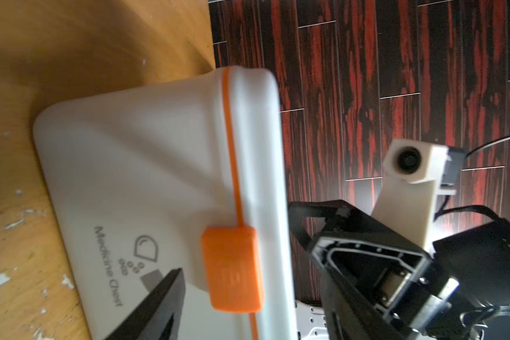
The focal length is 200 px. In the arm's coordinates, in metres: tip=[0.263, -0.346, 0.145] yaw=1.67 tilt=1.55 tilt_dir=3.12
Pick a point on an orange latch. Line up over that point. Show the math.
Orange latch: pixel (232, 277)
Going straight down, the gripper lands at: (12, 301)
Gap right in the picture ≈ 0.011 m
Gap up in the picture ≈ 0.007 m
Picture right, in the arm's axes = (cos(yaw), sin(yaw)) = (cos(1.67), sin(1.67)) = (-0.099, 0.995)
Picture up, in the arm's axes = (-sin(yaw), cos(yaw)) = (-0.995, -0.099)
Move = gap right × picture right + gap up × picture up = 0.011 × (-0.099, 0.995) + 0.007 × (-0.995, -0.099) = (-0.008, 0.010) m
Goal = tip + move = (0.263, -0.346) + (-0.008, 0.010) = (0.255, -0.336) m
Length of the move = √((-0.008)² + 0.010²) = 0.013 m
Lined up already (within 0.02 m)? 0.013 < 0.02, so yes
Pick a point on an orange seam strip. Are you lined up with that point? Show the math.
Orange seam strip: pixel (229, 135)
Going straight down, the gripper lands at: (12, 301)
Gap right in the picture ≈ -0.054 m (measured parallel to the ground, though from here the point appears right of the landing spot)
Gap up in the picture ≈ 0.039 m
Picture right, in the arm's axes = (cos(yaw), sin(yaw)) = (cos(1.67), sin(1.67)) = (-0.099, 0.995)
Picture up, in the arm's axes = (-sin(yaw), cos(yaw)) = (-0.995, -0.099)
Move = gap right × picture right + gap up × picture up = -0.054 × (-0.099, 0.995) + 0.039 × (-0.995, -0.099) = (-0.033, -0.058) m
Goal = tip + move = (0.263, -0.346) + (-0.033, -0.058) = (0.230, -0.404) m
Length of the move = √((-0.033)² + (-0.058)²) = 0.067 m
Lined up (within 0.02 m)? 0.067 ≥ 0.02, so no
